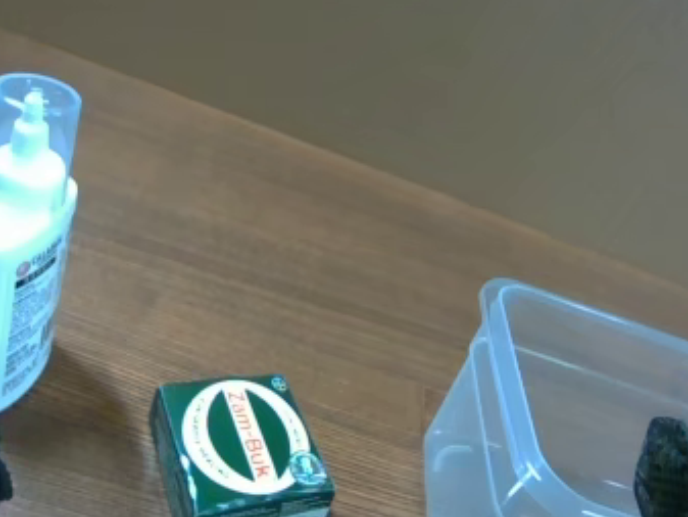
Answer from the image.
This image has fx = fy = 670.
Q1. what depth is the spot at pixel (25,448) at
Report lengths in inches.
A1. Looks like 10.6 inches.

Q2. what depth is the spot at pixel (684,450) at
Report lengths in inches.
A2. Looks like 3.4 inches.

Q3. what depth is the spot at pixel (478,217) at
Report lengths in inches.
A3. Looks like 24.6 inches.

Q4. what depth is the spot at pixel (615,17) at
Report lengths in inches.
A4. Looks like 21.3 inches.

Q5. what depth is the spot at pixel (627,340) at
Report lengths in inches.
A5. Looks like 12.5 inches.

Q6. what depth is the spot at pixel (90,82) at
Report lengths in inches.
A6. Looks like 22.1 inches.

